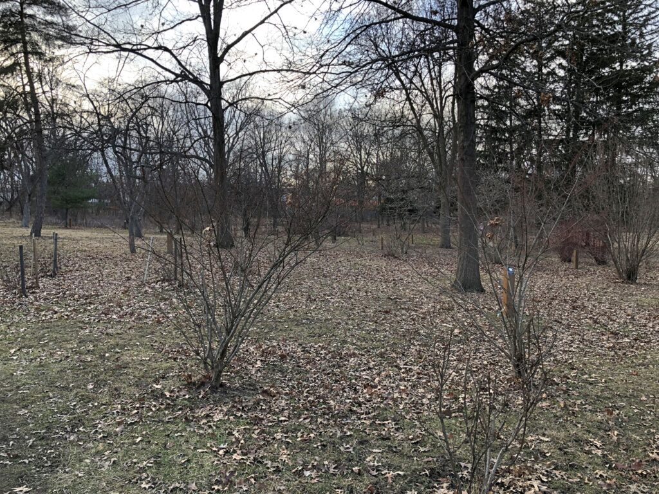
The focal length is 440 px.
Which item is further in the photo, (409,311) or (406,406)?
(409,311)

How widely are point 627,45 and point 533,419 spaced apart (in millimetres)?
4930

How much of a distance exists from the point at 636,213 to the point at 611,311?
4.13 meters

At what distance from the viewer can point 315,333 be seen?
663 centimetres

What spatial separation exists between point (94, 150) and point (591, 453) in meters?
10.2

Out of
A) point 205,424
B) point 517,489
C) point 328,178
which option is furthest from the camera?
point 328,178

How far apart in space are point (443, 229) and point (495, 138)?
13139mm

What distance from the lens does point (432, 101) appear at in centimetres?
2019

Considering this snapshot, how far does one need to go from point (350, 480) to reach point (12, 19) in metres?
16.2

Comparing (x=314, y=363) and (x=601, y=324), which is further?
(x=601, y=324)

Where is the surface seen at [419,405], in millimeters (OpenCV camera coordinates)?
(865, 1529, 4238)

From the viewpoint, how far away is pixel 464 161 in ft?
28.5

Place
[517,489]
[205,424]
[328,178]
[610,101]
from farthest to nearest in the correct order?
[610,101] > [328,178] > [205,424] > [517,489]

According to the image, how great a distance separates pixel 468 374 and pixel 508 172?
3.03 meters

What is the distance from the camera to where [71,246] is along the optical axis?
1580 cm

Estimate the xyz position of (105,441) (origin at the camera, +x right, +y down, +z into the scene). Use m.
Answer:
(-1.79, 1.55, 3.51)

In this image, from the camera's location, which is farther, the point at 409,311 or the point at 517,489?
the point at 409,311

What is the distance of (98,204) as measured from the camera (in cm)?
3962

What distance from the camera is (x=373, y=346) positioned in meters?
6.07

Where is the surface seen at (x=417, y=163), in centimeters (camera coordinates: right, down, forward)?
(482, -457, 2412)

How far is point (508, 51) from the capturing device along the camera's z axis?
284 inches

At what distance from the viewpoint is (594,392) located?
453cm

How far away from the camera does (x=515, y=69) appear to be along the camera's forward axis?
7418mm
